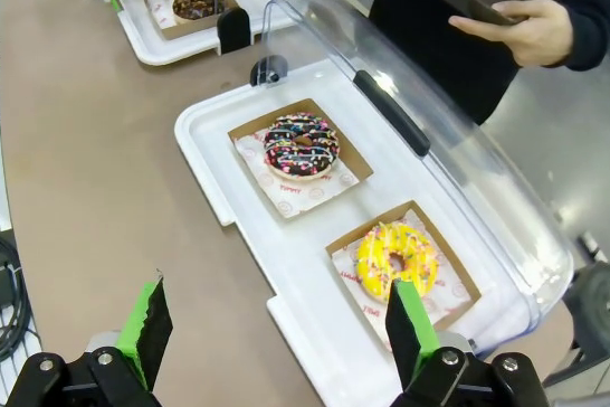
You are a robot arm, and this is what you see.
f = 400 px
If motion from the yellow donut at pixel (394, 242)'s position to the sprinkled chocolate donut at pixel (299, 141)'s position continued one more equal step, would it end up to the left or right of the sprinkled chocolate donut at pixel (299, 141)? Left.
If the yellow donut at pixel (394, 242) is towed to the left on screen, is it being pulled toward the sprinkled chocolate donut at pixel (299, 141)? Yes.
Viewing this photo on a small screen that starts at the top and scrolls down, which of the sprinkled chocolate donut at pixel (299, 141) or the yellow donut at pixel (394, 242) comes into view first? The sprinkled chocolate donut.
